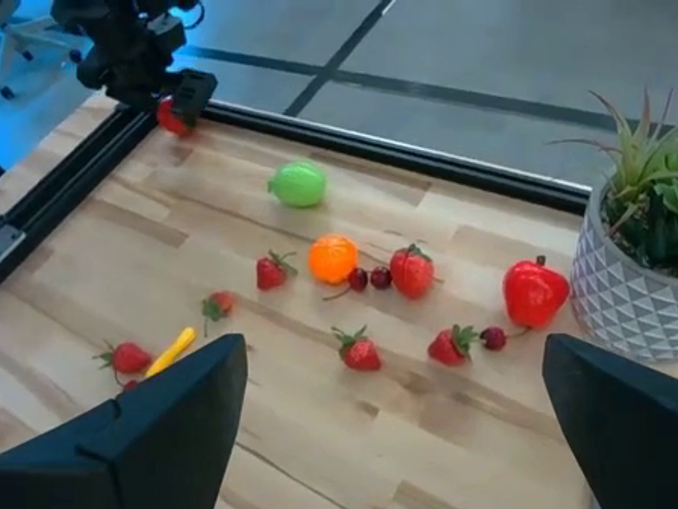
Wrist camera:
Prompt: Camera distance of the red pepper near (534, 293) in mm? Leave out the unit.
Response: 431

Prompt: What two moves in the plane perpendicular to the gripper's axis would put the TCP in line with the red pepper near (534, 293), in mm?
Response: right by 139, down by 114

